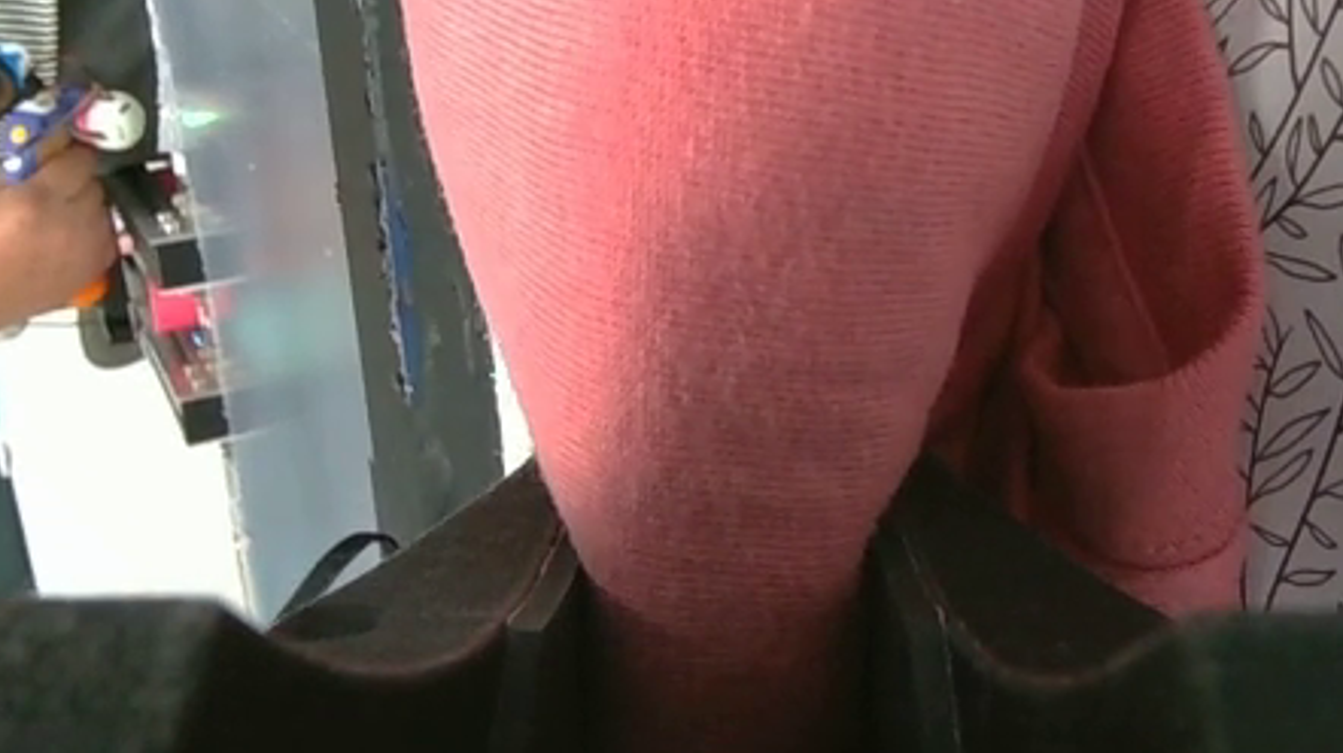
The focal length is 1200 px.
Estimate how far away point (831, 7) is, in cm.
7.7
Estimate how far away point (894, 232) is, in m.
0.084
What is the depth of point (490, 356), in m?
0.307
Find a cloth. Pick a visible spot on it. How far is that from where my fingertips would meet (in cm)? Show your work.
Where the fingertips would meet: pixel (743, 401), depth ≈ 14.9 cm
Cloth: pixel (824, 89), depth ≈ 7.8 cm
Ahead = object depth - fingertip depth = 7.8 - 14.9 = -7.1 cm
Right of the fingertips ≈ 0.6 cm
Down from the fingertips ≈ -2.9 cm
Total distance = √(ahead² + right² + down²) = √((-7.1)² + 0.6² + (-2.9)²) = 7.7 cm
